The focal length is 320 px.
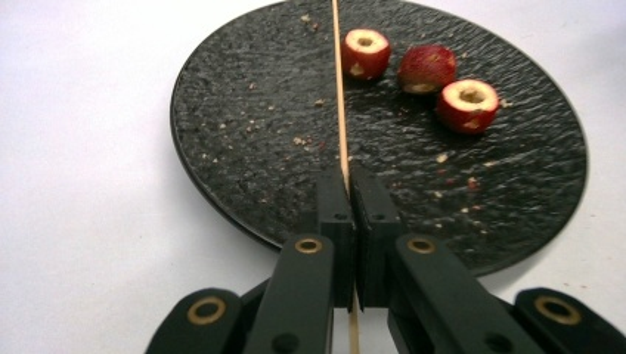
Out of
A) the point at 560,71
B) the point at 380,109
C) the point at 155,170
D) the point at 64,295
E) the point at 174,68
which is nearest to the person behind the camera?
the point at 64,295

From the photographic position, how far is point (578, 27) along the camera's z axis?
0.880ft

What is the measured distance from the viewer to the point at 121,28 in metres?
0.231

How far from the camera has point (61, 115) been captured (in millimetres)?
178

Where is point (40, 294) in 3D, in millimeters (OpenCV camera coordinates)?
(-104, 45, 122)

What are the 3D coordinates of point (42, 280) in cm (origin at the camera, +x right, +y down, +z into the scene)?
(-10.6, 4.1, 12.5)

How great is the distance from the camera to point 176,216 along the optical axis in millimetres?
144

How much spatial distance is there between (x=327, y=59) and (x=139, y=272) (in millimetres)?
155

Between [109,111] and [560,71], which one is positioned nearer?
[109,111]

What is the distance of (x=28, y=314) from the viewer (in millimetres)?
117

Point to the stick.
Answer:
(341,108)

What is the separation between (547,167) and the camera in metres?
0.148

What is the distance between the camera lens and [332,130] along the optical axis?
168 millimetres

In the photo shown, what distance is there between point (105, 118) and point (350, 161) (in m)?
0.138

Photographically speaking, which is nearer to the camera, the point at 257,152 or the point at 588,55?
the point at 257,152

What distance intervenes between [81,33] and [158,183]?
0.155 meters

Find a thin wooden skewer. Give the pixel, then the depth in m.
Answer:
[338, 89], 0.182 m

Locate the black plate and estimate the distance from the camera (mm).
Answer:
(244, 148), 150 mm

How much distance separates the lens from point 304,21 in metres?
0.215

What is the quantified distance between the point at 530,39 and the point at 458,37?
0.292ft
